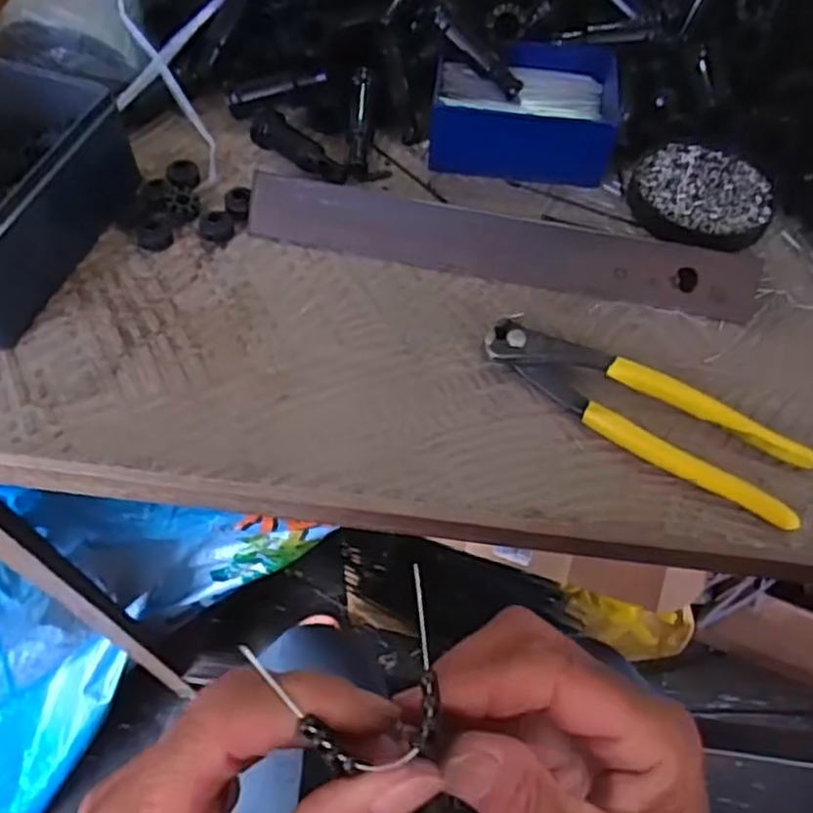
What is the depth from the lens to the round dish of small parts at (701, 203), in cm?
45.2
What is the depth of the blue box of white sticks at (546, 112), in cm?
46.7
